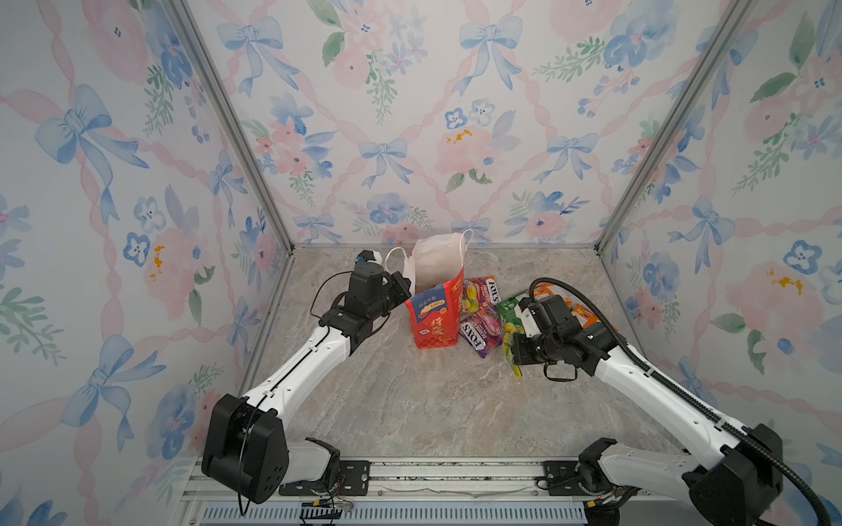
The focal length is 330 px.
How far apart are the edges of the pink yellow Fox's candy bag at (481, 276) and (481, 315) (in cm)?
13.6
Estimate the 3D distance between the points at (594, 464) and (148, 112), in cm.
111.9
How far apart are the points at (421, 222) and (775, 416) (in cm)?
101.3
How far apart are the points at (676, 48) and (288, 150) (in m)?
1.038
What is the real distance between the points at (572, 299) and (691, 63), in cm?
67.7
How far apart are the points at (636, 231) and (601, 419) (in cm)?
62.0
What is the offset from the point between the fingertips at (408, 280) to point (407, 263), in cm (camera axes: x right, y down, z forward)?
-0.3, -4.4, 1.6
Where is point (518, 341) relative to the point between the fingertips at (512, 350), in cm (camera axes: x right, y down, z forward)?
-1.5, -4.1, -10.1
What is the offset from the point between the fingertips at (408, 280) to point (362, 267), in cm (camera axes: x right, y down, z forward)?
-7.9, -2.7, -18.9
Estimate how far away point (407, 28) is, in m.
0.759
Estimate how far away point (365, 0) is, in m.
0.724
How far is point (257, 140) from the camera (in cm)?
94.9
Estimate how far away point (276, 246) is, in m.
1.207
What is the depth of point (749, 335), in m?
0.692
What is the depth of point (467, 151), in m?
0.988
